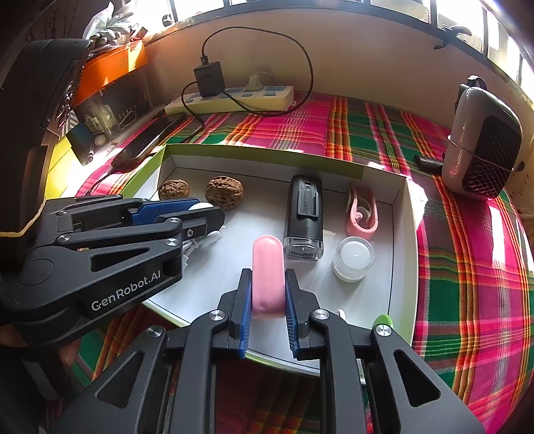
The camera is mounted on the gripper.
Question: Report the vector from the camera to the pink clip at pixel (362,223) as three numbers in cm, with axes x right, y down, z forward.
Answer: (7.0, 0.0, 13.7)

